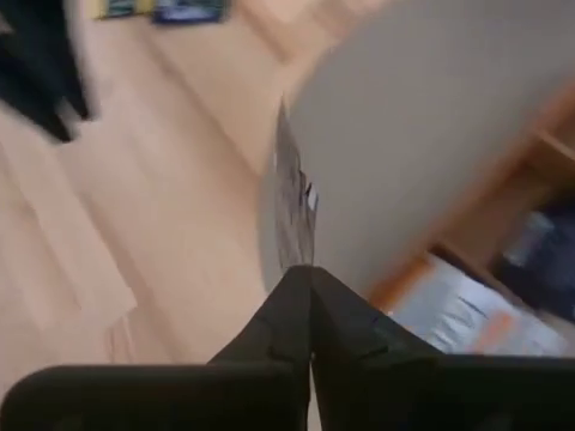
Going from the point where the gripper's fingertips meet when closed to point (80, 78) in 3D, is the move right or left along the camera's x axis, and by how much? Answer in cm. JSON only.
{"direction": "left", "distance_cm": 10.1}

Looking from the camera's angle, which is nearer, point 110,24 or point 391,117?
point 391,117

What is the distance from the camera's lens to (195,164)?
1.041ft

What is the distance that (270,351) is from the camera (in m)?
0.06

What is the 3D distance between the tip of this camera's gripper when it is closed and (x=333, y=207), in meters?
0.18

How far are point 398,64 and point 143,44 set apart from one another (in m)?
0.23

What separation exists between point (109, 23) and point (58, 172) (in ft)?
0.50

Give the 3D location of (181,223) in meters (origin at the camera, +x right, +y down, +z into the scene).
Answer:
(-0.086, 0.006, 0.311)

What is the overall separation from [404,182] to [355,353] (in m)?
0.23

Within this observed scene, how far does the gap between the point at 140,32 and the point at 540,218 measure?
353 mm

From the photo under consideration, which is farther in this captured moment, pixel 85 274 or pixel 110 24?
pixel 110 24

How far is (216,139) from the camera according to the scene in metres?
0.32

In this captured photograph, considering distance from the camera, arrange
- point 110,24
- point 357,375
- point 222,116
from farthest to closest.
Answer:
1. point 110,24
2. point 222,116
3. point 357,375

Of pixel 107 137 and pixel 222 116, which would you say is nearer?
pixel 222 116

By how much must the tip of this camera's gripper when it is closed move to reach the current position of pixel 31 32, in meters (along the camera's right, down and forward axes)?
(-0.113, -0.096, 0.049)

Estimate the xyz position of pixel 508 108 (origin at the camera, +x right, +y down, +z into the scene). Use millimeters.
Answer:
(150, -73, 270)

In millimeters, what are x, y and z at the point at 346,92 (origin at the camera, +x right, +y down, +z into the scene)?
(45, -93, 299)

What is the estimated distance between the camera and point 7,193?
0.36 meters

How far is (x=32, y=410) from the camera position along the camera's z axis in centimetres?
3.4

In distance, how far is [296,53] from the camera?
0.31 meters

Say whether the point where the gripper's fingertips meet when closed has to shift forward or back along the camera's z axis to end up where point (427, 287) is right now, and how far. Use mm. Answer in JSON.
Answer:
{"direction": "forward", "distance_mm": 104}

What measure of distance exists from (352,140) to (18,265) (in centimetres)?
31.4

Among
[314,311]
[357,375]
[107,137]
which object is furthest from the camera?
[107,137]

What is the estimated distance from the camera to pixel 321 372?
0.283 ft

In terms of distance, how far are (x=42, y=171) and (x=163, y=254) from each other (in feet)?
0.51

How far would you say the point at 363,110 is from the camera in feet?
0.96

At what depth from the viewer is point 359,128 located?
29.1 centimetres
